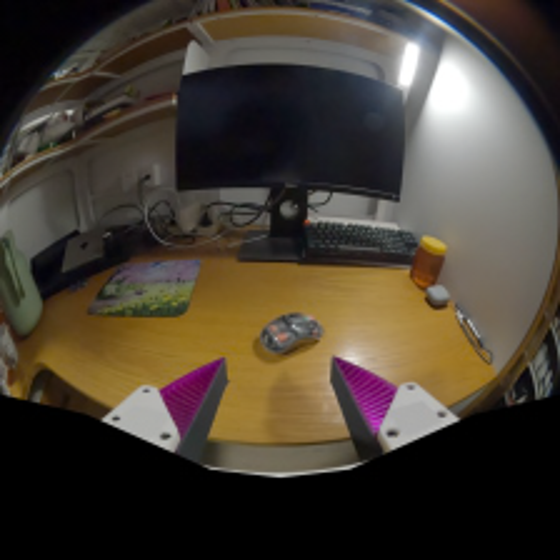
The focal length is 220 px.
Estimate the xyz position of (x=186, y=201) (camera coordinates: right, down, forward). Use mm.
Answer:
(-340, -281, 704)

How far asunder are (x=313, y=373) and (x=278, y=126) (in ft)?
1.589

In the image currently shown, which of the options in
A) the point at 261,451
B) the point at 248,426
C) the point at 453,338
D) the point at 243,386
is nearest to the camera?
the point at 248,426

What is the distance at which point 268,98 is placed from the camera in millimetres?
358

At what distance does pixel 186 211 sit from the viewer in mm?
593

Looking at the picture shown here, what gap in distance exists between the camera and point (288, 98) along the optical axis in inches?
14.15

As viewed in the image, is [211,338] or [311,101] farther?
[311,101]

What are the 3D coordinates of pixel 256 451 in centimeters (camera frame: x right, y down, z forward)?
(-11.3, 80.6, 77.8)

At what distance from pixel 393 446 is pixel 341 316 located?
0.341 metres

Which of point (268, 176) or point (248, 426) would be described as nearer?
point (248, 426)

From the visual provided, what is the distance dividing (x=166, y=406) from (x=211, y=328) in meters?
0.271

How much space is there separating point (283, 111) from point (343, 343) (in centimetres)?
48.5

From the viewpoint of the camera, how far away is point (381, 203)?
0.691 m

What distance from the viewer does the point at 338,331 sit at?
0.354 m

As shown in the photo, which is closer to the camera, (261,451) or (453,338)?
(453,338)

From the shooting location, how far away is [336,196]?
747 mm

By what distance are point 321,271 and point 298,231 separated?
0.168 metres

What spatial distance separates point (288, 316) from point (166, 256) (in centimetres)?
42.1

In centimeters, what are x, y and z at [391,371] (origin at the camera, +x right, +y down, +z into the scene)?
(16.8, 14.0, 28.0)

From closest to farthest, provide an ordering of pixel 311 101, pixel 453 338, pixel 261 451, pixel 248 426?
1. pixel 248 426
2. pixel 453 338
3. pixel 311 101
4. pixel 261 451

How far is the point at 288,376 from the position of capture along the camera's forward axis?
279 millimetres

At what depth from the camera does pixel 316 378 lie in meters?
0.276

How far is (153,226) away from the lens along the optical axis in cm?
70.1
